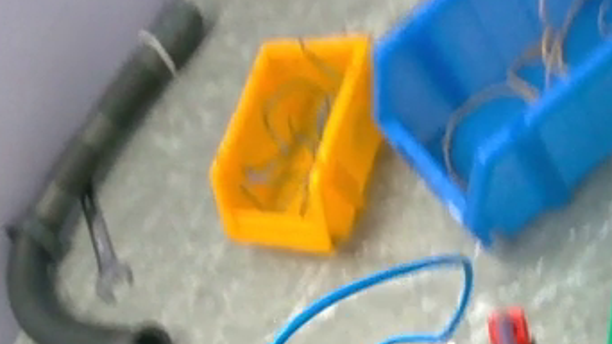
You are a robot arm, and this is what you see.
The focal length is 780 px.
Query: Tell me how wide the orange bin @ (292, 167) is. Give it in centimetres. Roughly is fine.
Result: 13 centimetres
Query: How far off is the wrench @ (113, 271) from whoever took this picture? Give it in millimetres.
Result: 839 millimetres
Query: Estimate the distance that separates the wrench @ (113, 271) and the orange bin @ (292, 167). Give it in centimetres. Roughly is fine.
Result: 23 centimetres
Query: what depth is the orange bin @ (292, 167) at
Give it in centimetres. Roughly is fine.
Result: 75 centimetres
